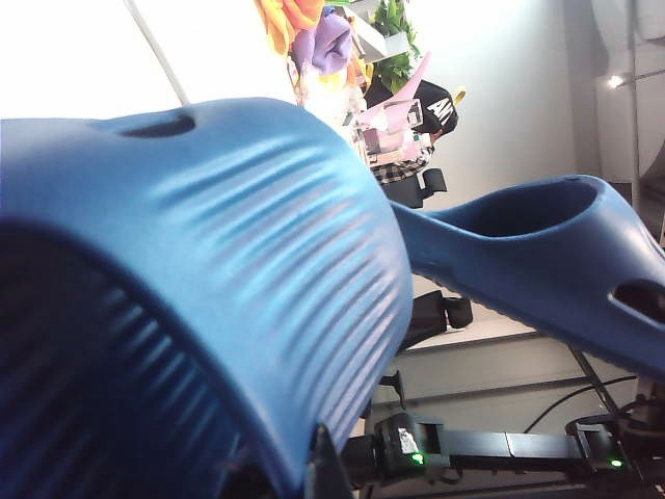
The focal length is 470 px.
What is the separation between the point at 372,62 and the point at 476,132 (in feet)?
8.644

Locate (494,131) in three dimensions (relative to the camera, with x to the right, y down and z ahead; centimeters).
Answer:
(123.6, -96.7, 383.3)

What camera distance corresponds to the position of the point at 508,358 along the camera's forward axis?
3794 mm

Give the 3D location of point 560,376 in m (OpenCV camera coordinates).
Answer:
(1.629, 0.937, 3.526)

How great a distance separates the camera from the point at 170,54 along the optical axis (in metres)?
0.382

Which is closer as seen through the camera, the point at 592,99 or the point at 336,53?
the point at 336,53

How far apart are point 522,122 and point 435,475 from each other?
12.186 feet

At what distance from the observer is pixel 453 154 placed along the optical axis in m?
3.928

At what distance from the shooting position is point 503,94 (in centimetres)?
370.9

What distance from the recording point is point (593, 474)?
1.990 feet

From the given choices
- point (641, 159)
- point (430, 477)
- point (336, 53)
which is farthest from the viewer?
point (641, 159)

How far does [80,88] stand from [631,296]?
0.998 ft

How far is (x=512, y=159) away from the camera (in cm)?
391.7

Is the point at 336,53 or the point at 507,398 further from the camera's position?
the point at 507,398

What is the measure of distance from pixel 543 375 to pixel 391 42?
3010 millimetres

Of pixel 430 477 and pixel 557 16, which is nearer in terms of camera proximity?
pixel 430 477

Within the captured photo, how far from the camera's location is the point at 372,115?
4.033 feet

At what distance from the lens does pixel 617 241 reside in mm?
210

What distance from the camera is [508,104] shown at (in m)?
3.736

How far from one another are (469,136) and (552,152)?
0.691 m

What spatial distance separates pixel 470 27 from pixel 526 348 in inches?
100.08

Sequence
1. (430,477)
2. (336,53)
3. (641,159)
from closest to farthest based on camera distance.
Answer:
(430,477) < (336,53) < (641,159)

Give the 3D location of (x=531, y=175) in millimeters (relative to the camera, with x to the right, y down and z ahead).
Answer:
(1589, -633, 3958)
